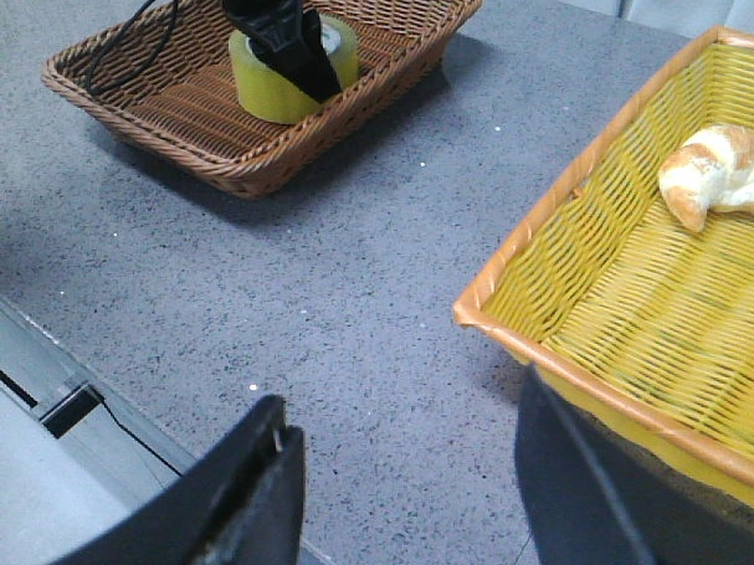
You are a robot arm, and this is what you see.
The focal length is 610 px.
do i go right to grab the croissant @ <722, 170>? (Y/N)
Y
How far are the fingers' ends from the yellow basket @ <650, 322>?
~31.0 cm
Which way should I jog the tool to line it up with the tape @ <268, 96>, left or right?
left
How far in the gripper's pointing direction does the tape @ <268, 96> lie beyond the fingertips?
~42.8 cm
At what distance from the camera does the croissant @ <722, 170> appear?
~42.3 cm
